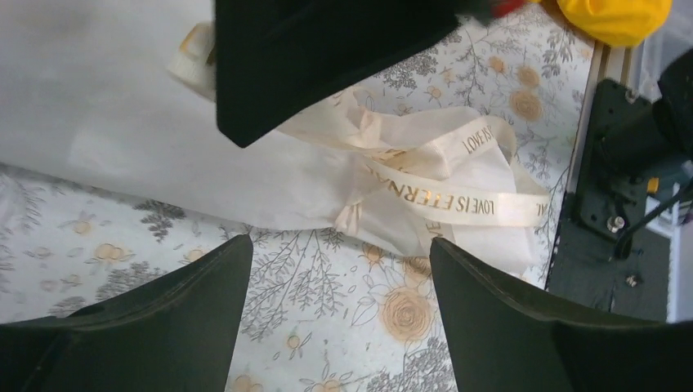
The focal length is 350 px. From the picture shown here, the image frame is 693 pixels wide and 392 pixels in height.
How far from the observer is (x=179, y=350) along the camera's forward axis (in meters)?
0.08

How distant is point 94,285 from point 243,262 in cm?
16.3

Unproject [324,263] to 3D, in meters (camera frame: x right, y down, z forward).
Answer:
(-0.019, 0.049, 0.270)

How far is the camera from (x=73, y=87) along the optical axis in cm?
21.2

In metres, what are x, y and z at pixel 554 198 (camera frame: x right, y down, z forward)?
(0.201, -0.001, 0.341)

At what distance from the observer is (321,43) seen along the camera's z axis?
0.10 meters

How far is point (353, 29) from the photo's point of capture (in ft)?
0.31

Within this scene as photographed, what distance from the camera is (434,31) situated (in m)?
0.09

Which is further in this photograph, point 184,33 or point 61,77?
point 184,33

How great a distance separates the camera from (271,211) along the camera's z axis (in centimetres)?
23.2

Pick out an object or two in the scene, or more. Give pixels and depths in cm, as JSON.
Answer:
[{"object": "paper", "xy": [107, 122], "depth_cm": 20.9}]

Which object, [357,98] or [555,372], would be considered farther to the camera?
[357,98]

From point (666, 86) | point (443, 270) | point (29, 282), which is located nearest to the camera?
point (443, 270)

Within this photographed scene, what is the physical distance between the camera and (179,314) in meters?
0.08

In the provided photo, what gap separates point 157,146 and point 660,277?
44.2 cm

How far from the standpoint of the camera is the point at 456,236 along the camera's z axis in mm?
246

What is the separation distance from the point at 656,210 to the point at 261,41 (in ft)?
1.21
